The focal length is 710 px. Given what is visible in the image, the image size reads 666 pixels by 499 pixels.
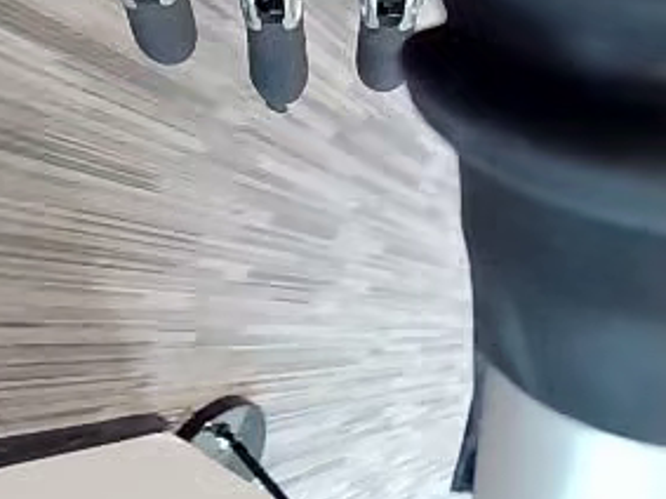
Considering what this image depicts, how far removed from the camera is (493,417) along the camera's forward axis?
9.1 centimetres

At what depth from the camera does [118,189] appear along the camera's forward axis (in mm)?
935

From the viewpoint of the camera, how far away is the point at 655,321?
65mm

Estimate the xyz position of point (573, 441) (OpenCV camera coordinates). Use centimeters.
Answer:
(2.7, 2.1, 8.0)

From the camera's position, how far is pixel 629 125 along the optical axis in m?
0.053

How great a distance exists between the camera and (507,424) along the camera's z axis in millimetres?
87

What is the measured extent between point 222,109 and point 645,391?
1021mm

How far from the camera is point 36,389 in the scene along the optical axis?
959mm

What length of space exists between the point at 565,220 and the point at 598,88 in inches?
0.51

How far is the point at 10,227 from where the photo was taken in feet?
2.677

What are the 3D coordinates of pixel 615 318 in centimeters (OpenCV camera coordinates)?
(2.7, 0.7, 6.6)

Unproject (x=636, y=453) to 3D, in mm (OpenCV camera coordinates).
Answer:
(33, 22, 76)

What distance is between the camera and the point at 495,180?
66mm

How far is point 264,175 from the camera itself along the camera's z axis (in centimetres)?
122.3

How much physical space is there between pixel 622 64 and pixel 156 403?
4.041 feet
